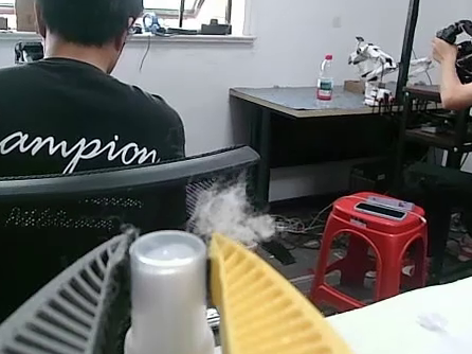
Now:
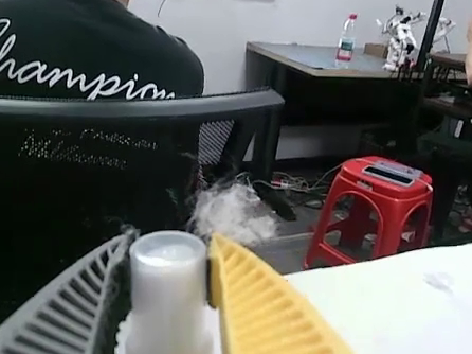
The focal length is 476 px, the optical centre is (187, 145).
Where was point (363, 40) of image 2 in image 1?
[342, 78]
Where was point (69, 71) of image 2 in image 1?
[50, 139]
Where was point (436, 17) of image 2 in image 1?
[408, 51]
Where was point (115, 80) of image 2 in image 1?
[96, 142]
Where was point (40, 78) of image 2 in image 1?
[23, 148]
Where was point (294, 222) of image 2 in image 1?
[294, 264]
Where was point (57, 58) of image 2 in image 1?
[38, 127]
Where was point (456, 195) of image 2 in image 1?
[451, 223]
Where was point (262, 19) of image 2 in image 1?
[243, 66]
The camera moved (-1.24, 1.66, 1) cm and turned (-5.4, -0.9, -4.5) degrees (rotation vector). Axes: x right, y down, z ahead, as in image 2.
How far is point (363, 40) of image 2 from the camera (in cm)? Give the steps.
Match in image 1: (342, 78)
Lens distortion: small
With the camera's turn undone = (342, 78) rotated by (5.4, 0.9, 4.5) degrees = (360, 44)
Parallax in y = 44 - 40 = 4 px, too small to triangulate
Depth by eye: about 277.8 cm
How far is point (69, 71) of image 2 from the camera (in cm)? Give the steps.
Match in image 1: (50, 139)
Lens distortion: small
With the camera's turn undone = (50, 139) rotated by (5.4, 0.9, 4.5) degrees = (60, 84)
Parallax in y = 84 - 71 = 13 px
Pixels from centre = 84 - 145 = -61 px
Depth = (focal length * move down - pixels from centre * move ahead) / parallax = (476 * 1.66 - (-61) * 1) / 13 = (790.16 - (-61)) / 13 = 851.16 / 13 = 65.5 cm
